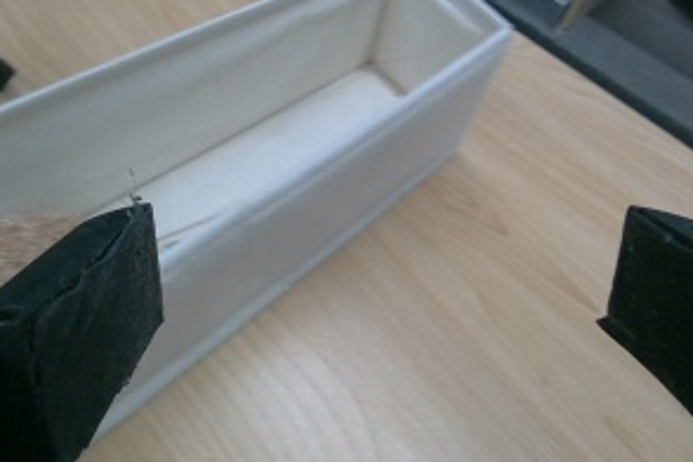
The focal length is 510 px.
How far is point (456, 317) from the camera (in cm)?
30.0
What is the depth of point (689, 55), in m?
1.48
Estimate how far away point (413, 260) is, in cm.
31.8
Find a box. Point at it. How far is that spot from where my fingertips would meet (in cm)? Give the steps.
Where the fingertips would meet: at (379, 222), depth ≈ 11.2 cm
Box: at (272, 123), depth ≈ 35.0 cm
Forward = object depth - fingertip depth = 35.0 - 11.2 = 23.8 cm
Right of the fingertips ≈ -5.4 cm
Down from the fingertips ≈ -5.4 cm
Total distance = √(forward² + right² + down²) = √(23.8² + (-5.4)² + (-5.4)²) = 25.0 cm
